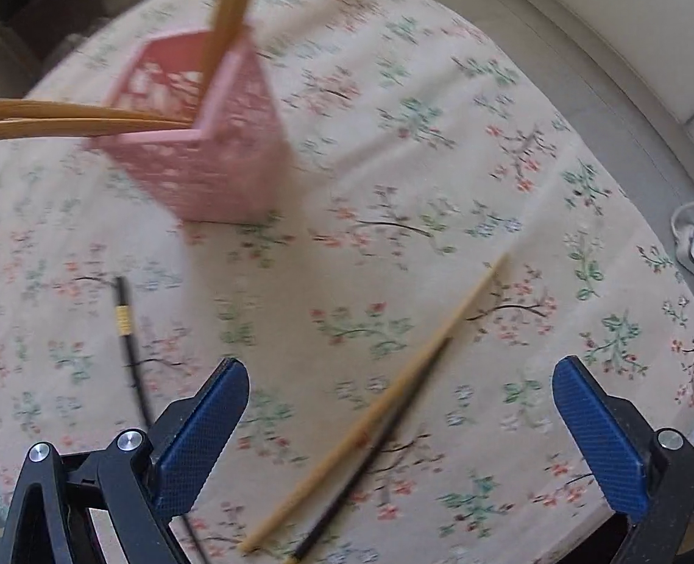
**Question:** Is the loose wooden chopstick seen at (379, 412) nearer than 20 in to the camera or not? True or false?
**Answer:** true

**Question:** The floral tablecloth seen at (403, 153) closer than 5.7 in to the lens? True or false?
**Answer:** false

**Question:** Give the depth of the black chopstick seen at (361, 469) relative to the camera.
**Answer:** 7.3 in

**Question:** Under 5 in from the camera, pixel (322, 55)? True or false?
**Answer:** false

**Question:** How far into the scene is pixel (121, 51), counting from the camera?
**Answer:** 11.1 in

